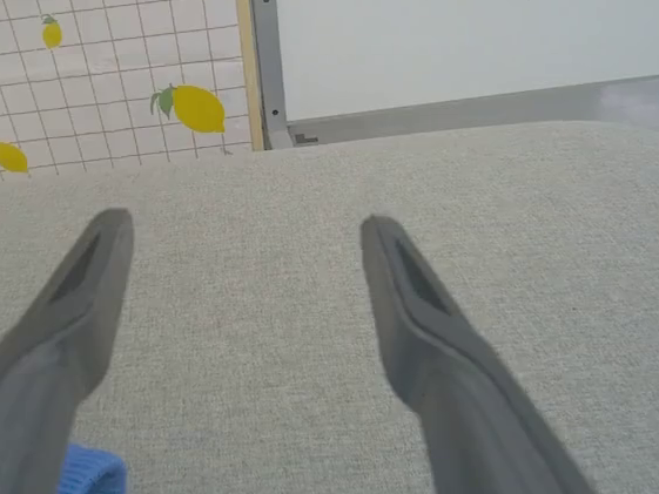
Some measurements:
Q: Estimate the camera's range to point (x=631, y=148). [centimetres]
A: approximately 43.2 cm
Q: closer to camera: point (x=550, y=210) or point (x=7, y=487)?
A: point (x=7, y=487)
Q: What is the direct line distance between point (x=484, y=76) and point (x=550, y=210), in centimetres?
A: approximately 84.1 cm
